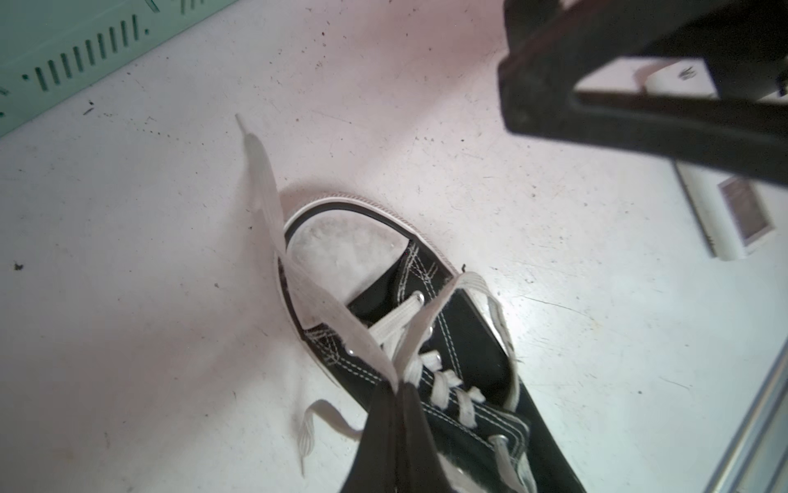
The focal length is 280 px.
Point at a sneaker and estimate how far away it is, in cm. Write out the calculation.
Position in the image: (387, 317)
Endpoints: (344, 389), (452, 267)
Span in the image = √((452 - 344)² + (389 - 267)²) = 163 px
Real span ≈ 8.2 cm
Distance = focal length · real span / span in the image = 280 · 8.2 / 163 = 14.1 cm
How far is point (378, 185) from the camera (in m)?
0.181
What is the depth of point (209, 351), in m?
0.156
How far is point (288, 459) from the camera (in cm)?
15.8
